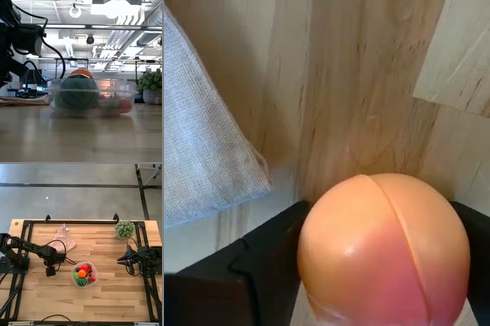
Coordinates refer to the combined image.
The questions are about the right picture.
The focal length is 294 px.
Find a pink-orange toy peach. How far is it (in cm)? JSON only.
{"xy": [383, 249], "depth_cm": 7.4}
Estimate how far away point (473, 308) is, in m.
0.087
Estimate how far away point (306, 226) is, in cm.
8.4
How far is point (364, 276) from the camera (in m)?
0.073
